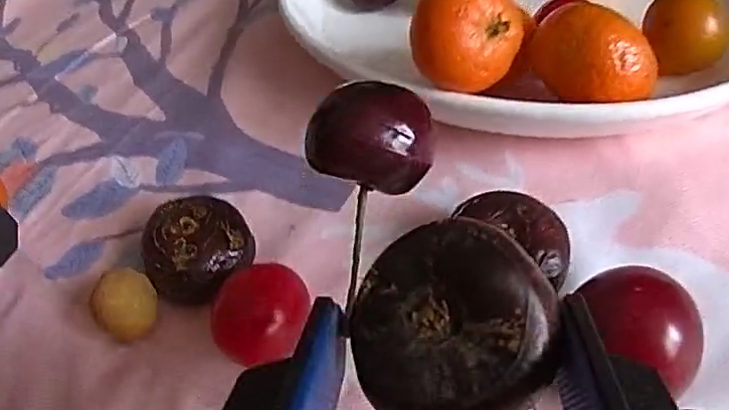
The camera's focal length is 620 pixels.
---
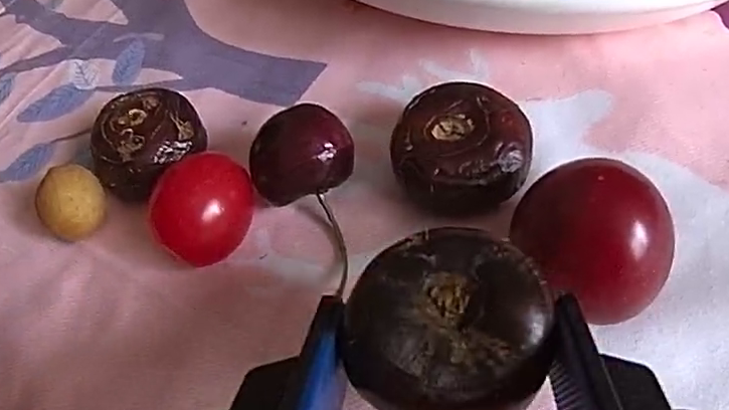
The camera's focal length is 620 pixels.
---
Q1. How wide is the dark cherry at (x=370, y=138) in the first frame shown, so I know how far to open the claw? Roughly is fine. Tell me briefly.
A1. I'd say 30 mm.

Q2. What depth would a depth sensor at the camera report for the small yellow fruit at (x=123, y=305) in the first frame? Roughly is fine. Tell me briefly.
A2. About 174 mm.

